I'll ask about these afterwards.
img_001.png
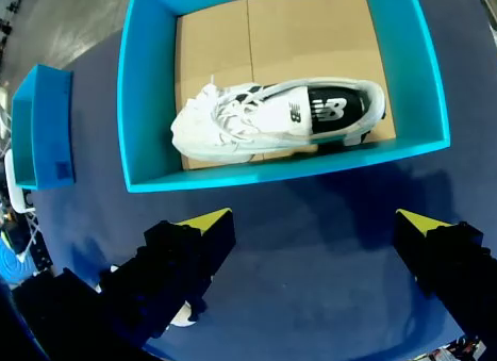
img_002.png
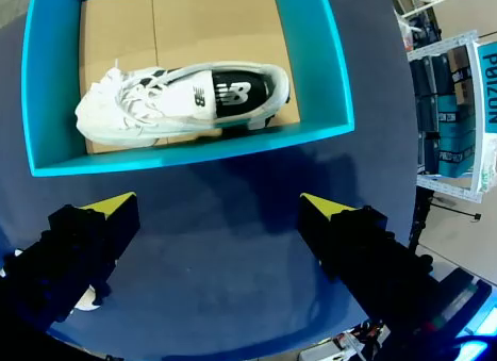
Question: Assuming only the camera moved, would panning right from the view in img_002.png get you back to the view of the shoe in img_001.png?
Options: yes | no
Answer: no

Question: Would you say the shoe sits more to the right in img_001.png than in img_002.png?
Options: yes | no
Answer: yes

